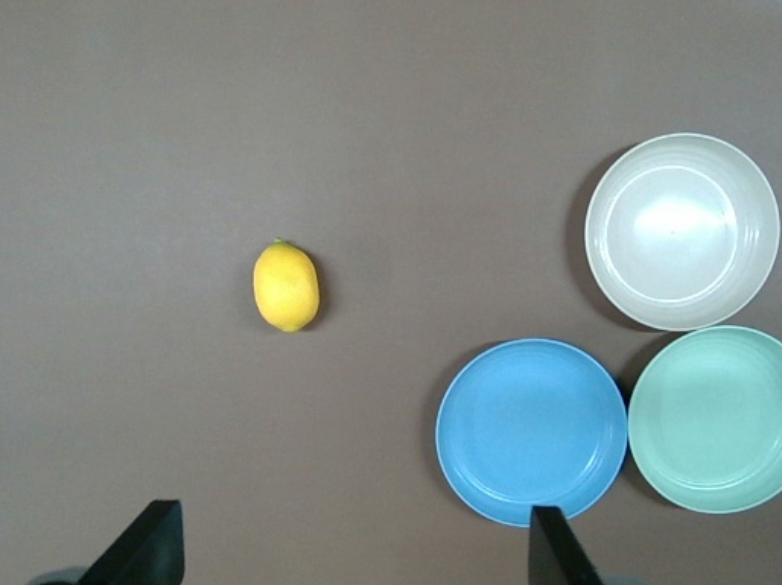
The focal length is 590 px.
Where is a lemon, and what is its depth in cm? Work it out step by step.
Pixel: (286, 281)
Edges: (279, 238), (292, 330)
Apparent span = sqrt((292 - 279)^2 + (330 - 238)^2) = 93 px
Actual span ≈ 9.1 cm
Depth = focal length * actual span / apparent span = 590 * 9.1 / 93 = 57.7 cm
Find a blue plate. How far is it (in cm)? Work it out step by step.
Pixel: (533, 412)
Edges: (437, 433), (626, 433)
Apparent span = 626 - 437 = 189 px
Actual span ≈ 19.5 cm
Depth = focal length * actual span / apparent span = 590 * 19.5 / 189 = 60.9 cm
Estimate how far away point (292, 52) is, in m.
0.598
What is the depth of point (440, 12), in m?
0.595
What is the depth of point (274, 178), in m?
0.608
